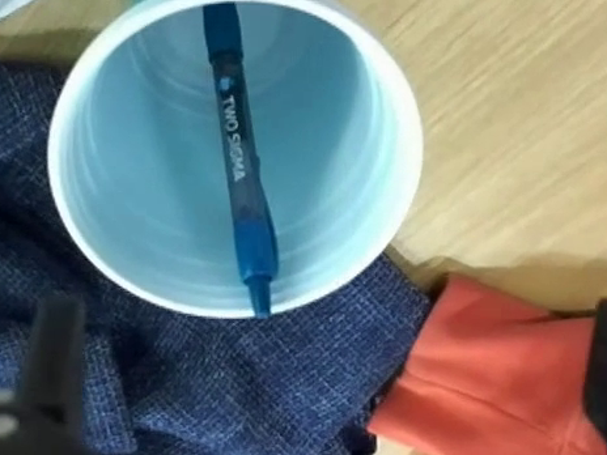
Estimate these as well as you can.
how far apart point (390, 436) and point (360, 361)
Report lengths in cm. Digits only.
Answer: 4.9
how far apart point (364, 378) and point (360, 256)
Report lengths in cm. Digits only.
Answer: 17.0
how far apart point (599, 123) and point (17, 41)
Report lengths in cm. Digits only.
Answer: 23.2
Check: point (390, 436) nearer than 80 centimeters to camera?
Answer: Yes.
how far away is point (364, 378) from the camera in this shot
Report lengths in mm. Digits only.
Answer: 434
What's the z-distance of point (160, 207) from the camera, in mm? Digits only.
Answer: 295
